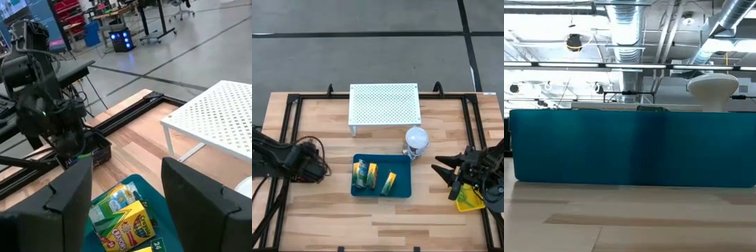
in-hand camera vertical offset from the tool axis to the crayon box at (122, 217): 244 millimetres down
